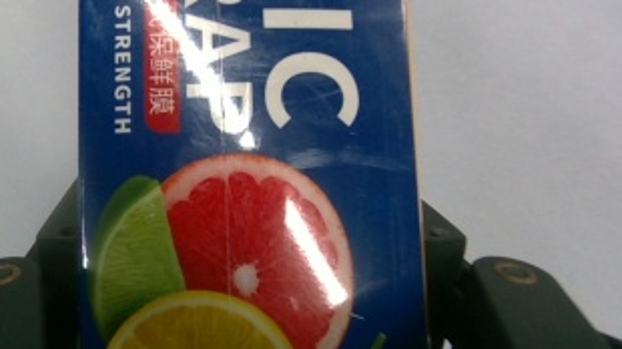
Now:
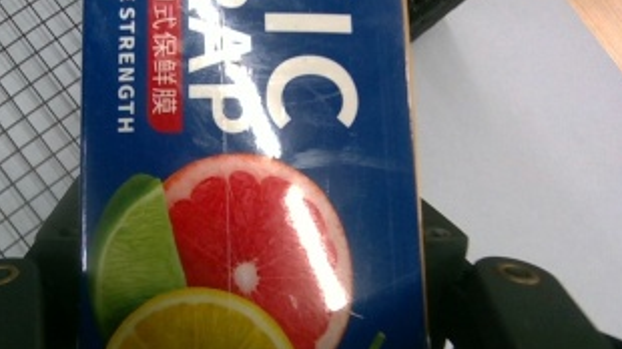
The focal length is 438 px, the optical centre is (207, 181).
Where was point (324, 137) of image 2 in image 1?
moved
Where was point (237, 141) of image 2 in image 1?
moved
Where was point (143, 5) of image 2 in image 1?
moved
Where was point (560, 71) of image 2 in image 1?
out of view
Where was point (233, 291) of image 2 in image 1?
moved
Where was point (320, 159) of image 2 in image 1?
moved
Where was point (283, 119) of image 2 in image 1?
moved
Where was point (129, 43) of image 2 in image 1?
moved
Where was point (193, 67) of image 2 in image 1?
moved
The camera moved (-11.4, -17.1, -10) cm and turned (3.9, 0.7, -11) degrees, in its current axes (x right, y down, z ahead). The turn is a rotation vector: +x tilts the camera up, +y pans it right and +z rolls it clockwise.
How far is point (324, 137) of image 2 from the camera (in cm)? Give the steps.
Match in image 1: it moved, so can't triangulate
Depth by eye ≈ 7.2 cm
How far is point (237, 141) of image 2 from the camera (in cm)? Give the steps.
Match in image 1: it moved, so can't triangulate
Depth by eye ≈ 7.1 cm
